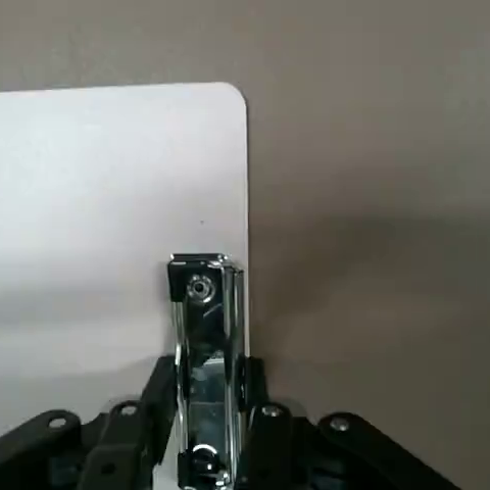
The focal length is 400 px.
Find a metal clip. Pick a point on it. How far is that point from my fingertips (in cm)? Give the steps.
Where the fingertips would meet: pixel (212, 379), depth ≈ 15.6 cm
Metal clip: pixel (205, 281), depth ≈ 13.9 cm
Forward = object depth − fingertip depth = 13.9 − 15.6 = -1.7 cm
Right of the fingertips ≈ -0.1 cm
Down from the fingertips ≈ -4.0 cm
Distance = √(forward² + right² + down²) = √((-1.7)² + (-0.1)² + (-4.0)²) = 4.3 cm
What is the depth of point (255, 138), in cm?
14.6
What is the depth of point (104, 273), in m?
0.153
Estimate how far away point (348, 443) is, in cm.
9.4
